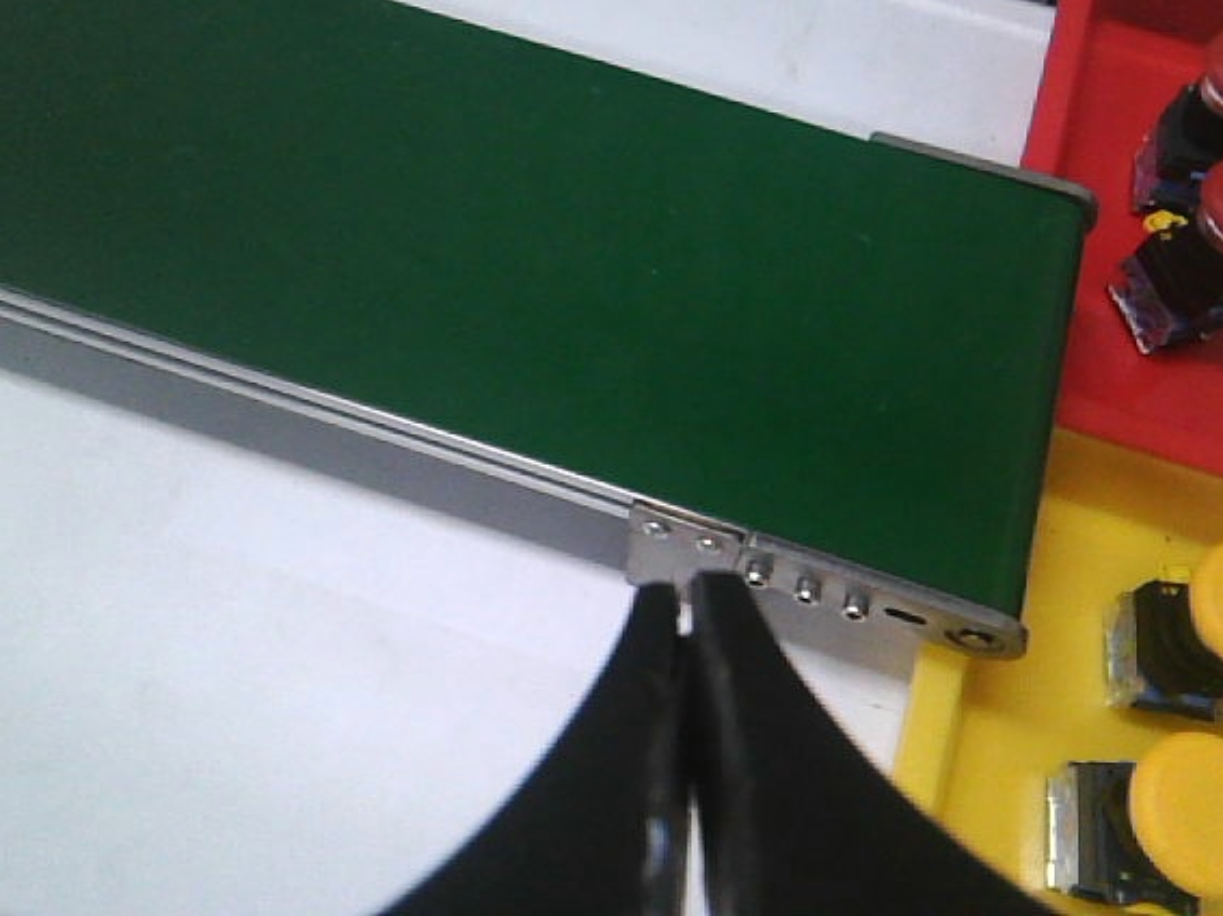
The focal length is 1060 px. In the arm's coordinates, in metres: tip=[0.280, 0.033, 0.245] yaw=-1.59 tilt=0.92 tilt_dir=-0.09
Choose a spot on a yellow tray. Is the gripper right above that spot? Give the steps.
Yellow tray: at (1131, 517)
Spot straight below the gripper: (639, 900)
Error right in the image ≈ 0.170 m
Error up in the image ≈ 0.118 m
Image right, in the arm's axes = (cos(yaw), sin(yaw)) = (cos(-1.59), sin(-1.59)) = (-0.019, -1.000)
Image up, in the arm's axes = (-sin(yaw), cos(yaw)) = (1.000, -0.019)
Move = error right · image right + error up · image up = 0.170 · (-0.019, -1.000) + 0.118 · (1.000, -0.019) = (0.115, -0.172) m
New position = tip + move = (0.280, 0.033) + (0.115, -0.172) = (0.395, -0.139) m
Length of the move = √(0.115² + (-0.172)²) = 0.207 m
Lined up (within 0.02 m)? 0.207 ≥ 0.02, so no
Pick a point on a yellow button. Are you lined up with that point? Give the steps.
Yellow button: at (1208, 817)
Spot straight below the gripper: (639, 900)
Error right in the image ≈ 0.135 m
Error up in the image ≈ 0.010 m
Image right, in the arm's axes = (cos(yaw), sin(yaw)) = (cos(-1.59), sin(-1.59)) = (-0.019, -1.000)
Image up, in the arm's axes = (-sin(yaw), cos(yaw)) = (1.000, -0.019)
Move = error right · image right + error up · image up = 0.135 · (-0.019, -1.000) + 0.010 · (1.000, -0.019) = (0.007, -0.135) m
New position = tip + move = (0.280, 0.033) + (0.007, -0.135) = (0.287, -0.102) m
Length of the move = √(0.007² + (-0.135)²) = 0.135 m
Lined up (within 0.02 m)? 0.135 ≥ 0.02, so no
